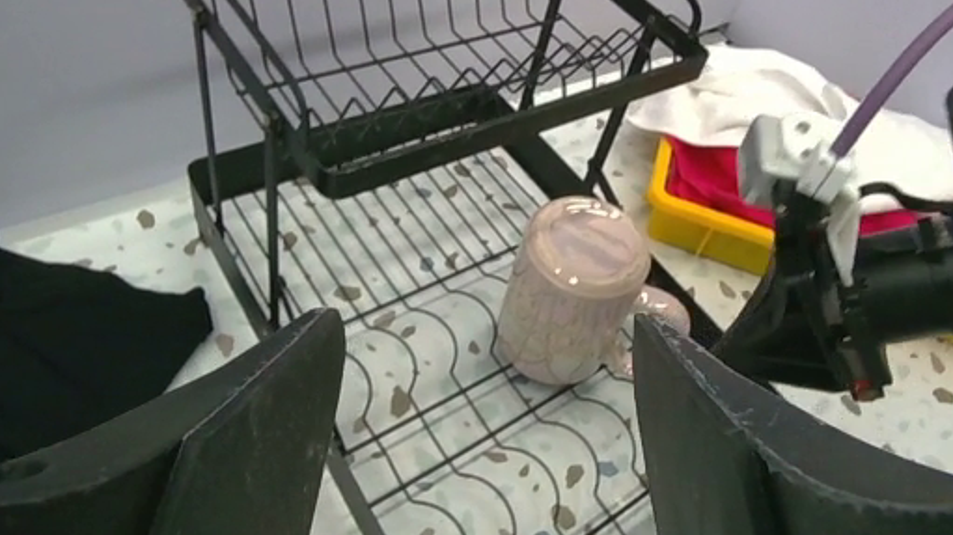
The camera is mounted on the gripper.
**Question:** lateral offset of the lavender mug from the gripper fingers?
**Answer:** right 4.5 cm

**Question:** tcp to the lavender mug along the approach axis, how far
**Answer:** around 19.9 cm

